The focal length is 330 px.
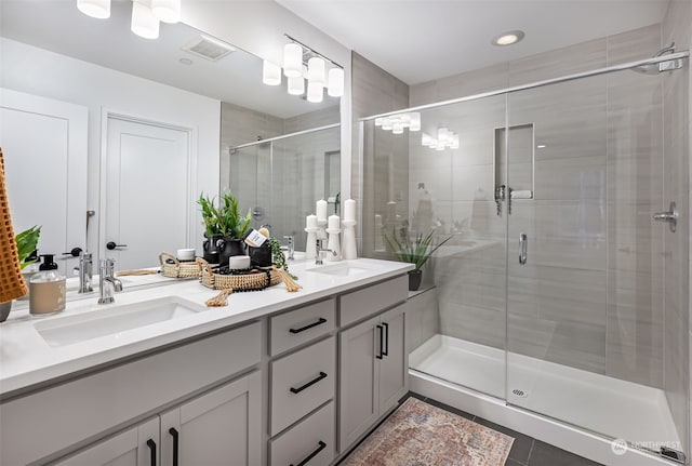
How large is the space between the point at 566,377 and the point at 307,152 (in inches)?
91.4

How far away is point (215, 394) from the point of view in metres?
1.02

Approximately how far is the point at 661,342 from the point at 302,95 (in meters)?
2.70

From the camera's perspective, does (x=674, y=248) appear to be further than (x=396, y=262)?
No

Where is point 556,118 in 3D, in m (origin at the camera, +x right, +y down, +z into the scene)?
(1.43, -0.78, 2.25)

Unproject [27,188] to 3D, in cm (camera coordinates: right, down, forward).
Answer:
(-108, -15, 112)

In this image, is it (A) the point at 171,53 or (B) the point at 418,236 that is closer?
(A) the point at 171,53

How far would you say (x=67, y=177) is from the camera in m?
1.21

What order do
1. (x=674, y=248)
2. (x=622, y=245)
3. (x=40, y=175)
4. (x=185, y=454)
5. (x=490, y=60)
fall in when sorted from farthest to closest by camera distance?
(x=490, y=60) → (x=622, y=245) → (x=674, y=248) → (x=40, y=175) → (x=185, y=454)

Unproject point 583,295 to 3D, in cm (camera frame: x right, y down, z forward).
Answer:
(162, 43, 226)

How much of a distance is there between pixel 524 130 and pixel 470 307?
140 centimetres

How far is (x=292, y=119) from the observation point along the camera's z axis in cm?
208

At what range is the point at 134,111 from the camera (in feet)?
4.49

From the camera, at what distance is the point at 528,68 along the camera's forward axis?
8.45 ft

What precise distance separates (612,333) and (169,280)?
105 inches

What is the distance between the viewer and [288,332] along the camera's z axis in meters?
1.26

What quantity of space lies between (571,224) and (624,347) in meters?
0.85

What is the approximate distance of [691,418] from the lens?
146 centimetres

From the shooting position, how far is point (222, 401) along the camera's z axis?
1.04m

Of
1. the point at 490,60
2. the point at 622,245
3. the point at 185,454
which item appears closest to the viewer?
the point at 185,454

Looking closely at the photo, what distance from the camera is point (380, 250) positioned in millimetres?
2662

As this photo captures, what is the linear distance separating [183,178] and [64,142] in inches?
17.2
